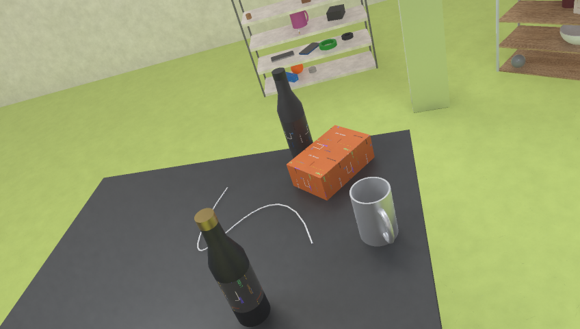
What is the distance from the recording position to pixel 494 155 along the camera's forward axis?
1829 millimetres

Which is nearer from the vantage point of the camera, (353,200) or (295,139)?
(353,200)

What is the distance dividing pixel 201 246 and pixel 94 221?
357 millimetres

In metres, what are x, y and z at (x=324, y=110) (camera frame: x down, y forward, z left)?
(-0.299, 2.494, -0.190)

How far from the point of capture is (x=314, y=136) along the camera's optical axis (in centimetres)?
231.0

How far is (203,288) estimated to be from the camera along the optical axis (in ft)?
2.809

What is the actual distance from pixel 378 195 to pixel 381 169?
6.59 inches

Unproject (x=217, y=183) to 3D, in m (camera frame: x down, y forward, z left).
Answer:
(0.047, 1.124, 0.179)

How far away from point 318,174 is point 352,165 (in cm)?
9.4

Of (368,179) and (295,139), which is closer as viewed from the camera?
(368,179)

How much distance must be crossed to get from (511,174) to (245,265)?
1.373m

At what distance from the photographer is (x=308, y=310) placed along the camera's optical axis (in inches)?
29.66

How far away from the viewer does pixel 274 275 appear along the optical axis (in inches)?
32.84

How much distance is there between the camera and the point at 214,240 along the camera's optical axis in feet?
2.170

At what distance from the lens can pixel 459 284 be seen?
4.613 ft

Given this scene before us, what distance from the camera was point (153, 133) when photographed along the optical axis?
284.0cm

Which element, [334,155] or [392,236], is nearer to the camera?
[392,236]
